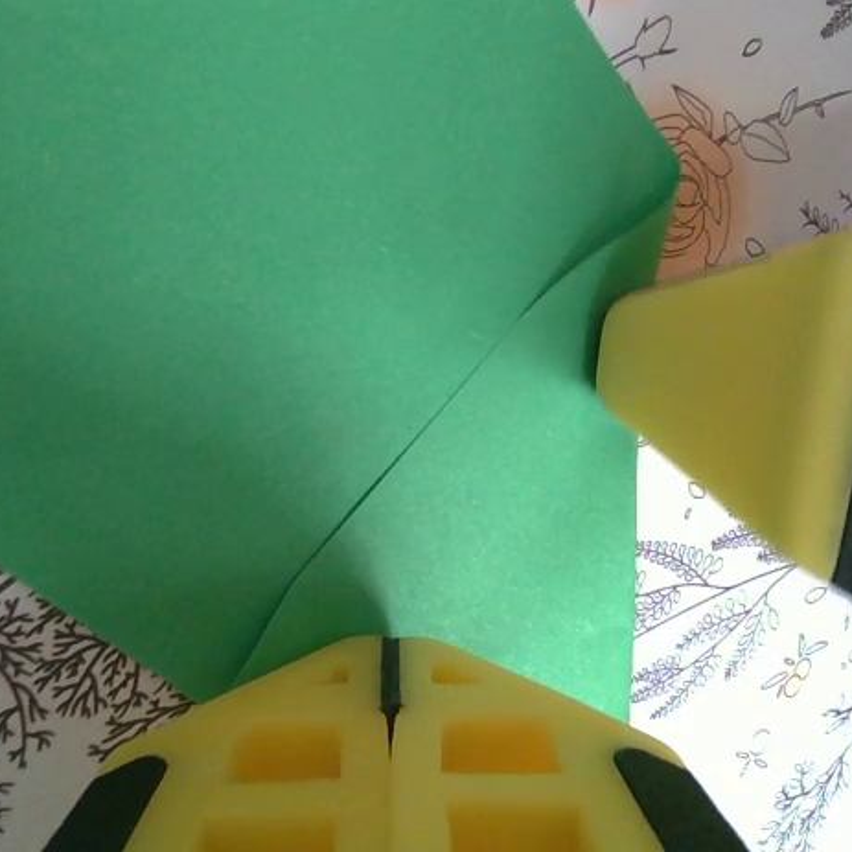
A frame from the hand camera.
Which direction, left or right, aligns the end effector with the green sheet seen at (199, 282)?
Left for the green sheet seen at (199, 282).
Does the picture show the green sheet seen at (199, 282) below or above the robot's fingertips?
In the picture, the green sheet seen at (199, 282) is above the robot's fingertips.
